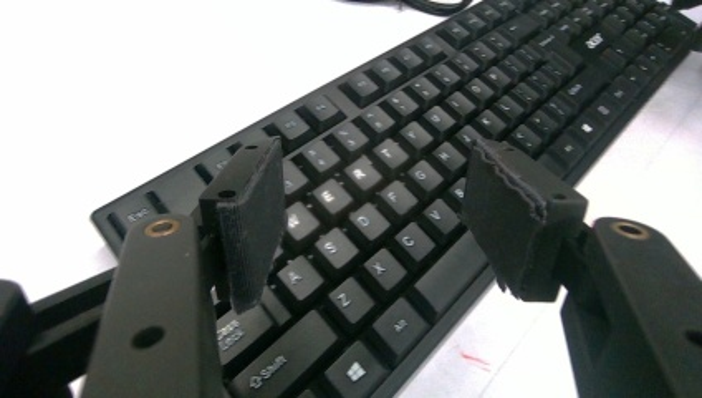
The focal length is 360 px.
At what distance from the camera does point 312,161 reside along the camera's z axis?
0.162 metres

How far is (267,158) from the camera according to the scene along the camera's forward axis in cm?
9.9

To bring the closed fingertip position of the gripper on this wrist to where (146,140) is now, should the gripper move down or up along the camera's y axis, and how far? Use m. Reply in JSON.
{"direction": "up", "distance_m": 0.025}

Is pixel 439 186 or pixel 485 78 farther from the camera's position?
pixel 485 78

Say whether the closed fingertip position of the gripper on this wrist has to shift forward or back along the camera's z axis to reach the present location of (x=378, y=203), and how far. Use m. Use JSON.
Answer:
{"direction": "forward", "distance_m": 0.054}

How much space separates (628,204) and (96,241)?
27.8cm

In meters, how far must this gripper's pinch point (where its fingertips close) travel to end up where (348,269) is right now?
0.051

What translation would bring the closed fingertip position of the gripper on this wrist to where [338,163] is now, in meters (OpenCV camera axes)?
(-0.011, -0.012, 0.058)

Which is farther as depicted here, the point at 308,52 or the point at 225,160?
the point at 308,52

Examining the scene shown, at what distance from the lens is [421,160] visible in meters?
0.180

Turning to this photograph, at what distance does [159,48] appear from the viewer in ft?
0.687

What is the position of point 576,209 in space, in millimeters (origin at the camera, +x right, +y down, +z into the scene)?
(48, 2, 77)

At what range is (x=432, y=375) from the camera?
0.147 metres

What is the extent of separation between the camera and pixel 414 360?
0.136m

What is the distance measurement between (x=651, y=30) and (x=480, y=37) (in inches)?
6.10

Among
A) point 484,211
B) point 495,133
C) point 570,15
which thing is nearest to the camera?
point 484,211

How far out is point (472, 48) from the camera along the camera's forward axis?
223 millimetres

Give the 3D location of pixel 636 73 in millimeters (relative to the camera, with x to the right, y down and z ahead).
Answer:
(195, -86, 244)

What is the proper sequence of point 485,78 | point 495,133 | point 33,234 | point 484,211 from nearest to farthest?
point 484,211
point 33,234
point 495,133
point 485,78

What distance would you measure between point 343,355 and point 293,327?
20 mm

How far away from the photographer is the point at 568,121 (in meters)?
0.212

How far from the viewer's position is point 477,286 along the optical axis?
15.5 cm

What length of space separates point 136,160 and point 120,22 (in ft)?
0.342

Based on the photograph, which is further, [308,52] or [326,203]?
[308,52]

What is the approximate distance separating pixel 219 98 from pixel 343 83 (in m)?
0.069

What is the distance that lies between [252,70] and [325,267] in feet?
0.440

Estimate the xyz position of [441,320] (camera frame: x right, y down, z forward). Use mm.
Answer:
(36, 49, 145)
